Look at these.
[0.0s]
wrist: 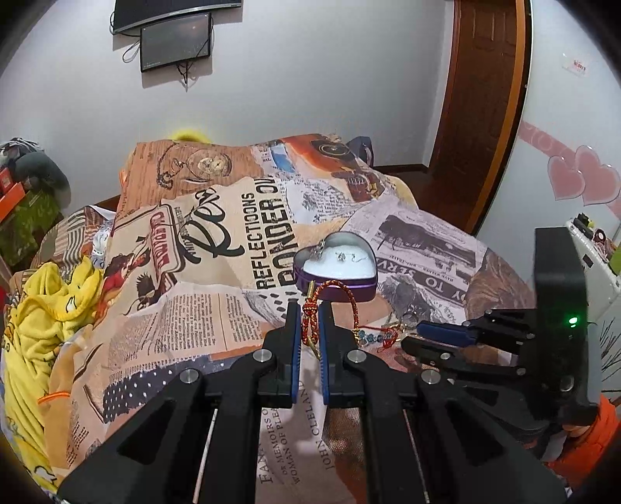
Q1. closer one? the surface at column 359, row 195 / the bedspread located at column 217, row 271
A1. That would be the bedspread located at column 217, row 271.

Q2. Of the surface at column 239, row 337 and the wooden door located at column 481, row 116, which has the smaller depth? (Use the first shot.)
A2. That's the surface at column 239, row 337.

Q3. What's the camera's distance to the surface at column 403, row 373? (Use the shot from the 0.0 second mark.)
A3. Roughly 7.1 centimetres from the viewpoint.

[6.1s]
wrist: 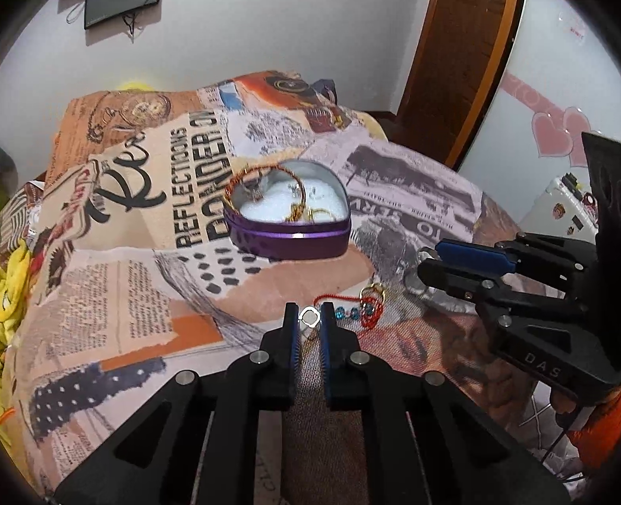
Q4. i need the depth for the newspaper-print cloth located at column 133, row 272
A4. Close to 13.6 centimetres.

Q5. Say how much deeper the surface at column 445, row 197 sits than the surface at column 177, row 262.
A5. Roughly 7.7 centimetres.

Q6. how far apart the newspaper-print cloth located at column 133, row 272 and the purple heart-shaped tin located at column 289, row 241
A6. Estimated: 11.6 centimetres.

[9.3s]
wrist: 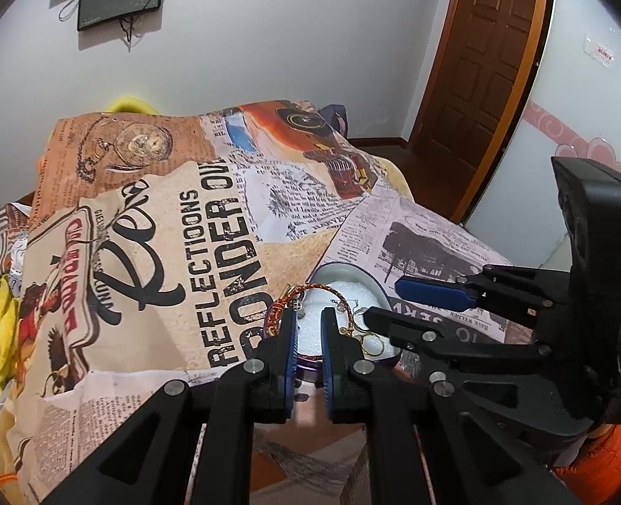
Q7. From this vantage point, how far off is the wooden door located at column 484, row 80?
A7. Close to 118.7 centimetres.

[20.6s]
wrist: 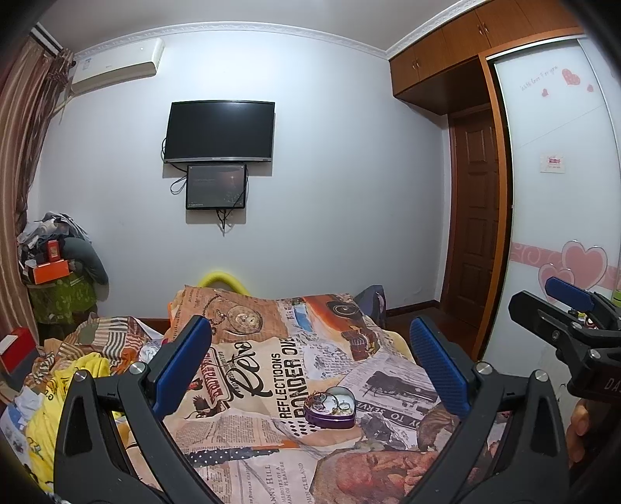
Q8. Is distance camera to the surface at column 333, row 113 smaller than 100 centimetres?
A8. Nope

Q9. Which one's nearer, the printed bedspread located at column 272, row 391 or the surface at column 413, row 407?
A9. The surface at column 413, row 407, I think.

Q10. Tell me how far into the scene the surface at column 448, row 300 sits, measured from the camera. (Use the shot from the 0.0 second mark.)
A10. It's about 25.4 centimetres away.

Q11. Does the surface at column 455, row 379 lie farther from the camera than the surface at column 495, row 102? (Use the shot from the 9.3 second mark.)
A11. Nope

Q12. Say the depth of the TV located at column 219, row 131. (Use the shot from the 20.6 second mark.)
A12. I'd estimate 132.3 centimetres.

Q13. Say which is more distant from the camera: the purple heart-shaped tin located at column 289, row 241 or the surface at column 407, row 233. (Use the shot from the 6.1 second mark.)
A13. The surface at column 407, row 233 lies farther out.

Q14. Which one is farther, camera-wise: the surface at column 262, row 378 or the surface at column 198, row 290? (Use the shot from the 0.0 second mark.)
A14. The surface at column 198, row 290 is farther.

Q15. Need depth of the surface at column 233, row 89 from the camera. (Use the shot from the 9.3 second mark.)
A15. Approximately 113.0 centimetres.

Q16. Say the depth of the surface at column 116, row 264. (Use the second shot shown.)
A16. I'd estimate 13.4 centimetres.

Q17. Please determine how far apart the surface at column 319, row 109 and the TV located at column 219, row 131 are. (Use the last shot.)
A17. Close to 75.8 centimetres.

